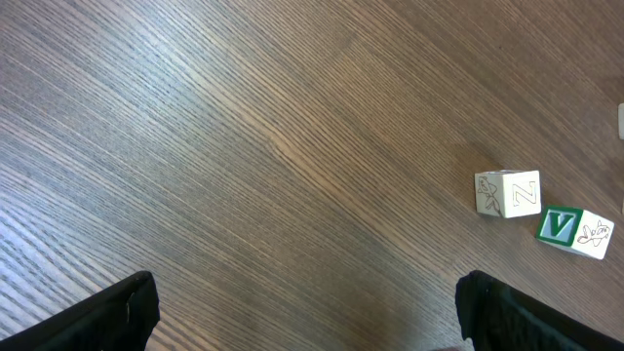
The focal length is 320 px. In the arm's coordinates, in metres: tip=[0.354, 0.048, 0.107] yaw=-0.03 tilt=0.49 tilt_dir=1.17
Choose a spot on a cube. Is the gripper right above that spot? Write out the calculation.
Cube: at (572, 229)
Spot straight below the gripper: (277, 225)
Offset right in the image ≈ 0.209 m
Offset up in the image ≈ -0.003 m
Image right, in the arm's axes = (cos(yaw), sin(yaw)) = (cos(-0.03), sin(-0.03)) = (1.000, -0.030)
Image up, in the arm's axes = (-sin(yaw), cos(yaw)) = (0.030, 1.000)
Move = offset right · image right + offset up · image up = 0.209 · (1.000, -0.030) + (-0.003) · (0.030, 1.000) = (0.209, -0.009) m
Target = tip + move = (0.354, 0.048) + (0.209, -0.009) = (0.563, 0.039) m
Distance to move = √(0.209² + (-0.009)²) = 0.209 m
Lined up (within 0.02 m)? 0.209 ≥ 0.02, so no
